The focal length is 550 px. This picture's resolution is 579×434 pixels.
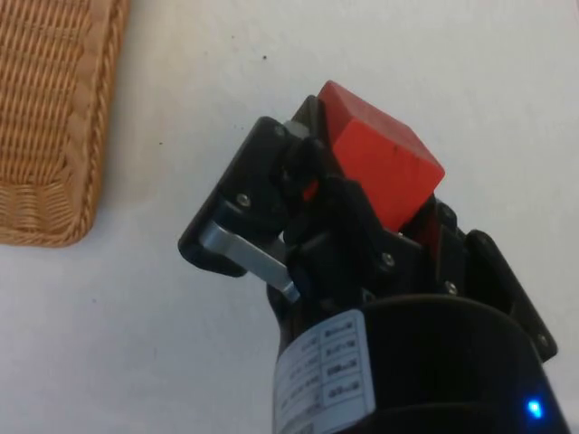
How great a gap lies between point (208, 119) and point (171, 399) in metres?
0.323

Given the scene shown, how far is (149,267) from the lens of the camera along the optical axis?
0.537m

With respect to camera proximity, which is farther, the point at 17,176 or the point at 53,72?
the point at 17,176

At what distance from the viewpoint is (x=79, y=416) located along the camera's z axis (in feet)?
2.017

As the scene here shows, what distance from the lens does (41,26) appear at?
418mm

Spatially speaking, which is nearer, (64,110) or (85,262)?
(64,110)

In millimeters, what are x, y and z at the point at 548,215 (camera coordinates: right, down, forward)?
(256, -11, 552)

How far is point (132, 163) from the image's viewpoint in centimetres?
48.8

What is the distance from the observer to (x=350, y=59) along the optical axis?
0.464m

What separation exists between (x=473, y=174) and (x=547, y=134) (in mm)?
74

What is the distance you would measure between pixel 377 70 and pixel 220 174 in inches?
6.48

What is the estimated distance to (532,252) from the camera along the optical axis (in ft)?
1.874

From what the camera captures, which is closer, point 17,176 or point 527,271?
point 17,176

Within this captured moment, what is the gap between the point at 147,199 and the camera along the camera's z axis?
1.655ft

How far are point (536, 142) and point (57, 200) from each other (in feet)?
1.413

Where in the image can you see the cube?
(381, 163)

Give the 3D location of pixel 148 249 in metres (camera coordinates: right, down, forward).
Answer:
(-0.137, 0.021, 0.528)

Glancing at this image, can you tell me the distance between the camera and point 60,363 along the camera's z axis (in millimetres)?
579
